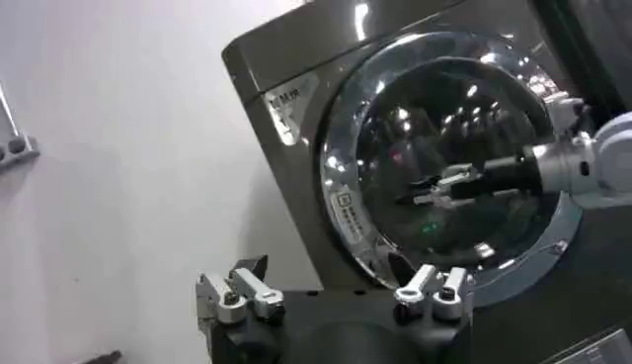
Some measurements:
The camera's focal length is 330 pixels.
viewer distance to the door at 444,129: 681 mm
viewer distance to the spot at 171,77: 1364 mm
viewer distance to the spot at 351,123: 658 mm
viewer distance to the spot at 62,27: 1396 mm
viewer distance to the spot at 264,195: 1315 mm
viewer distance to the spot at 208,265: 1305 mm
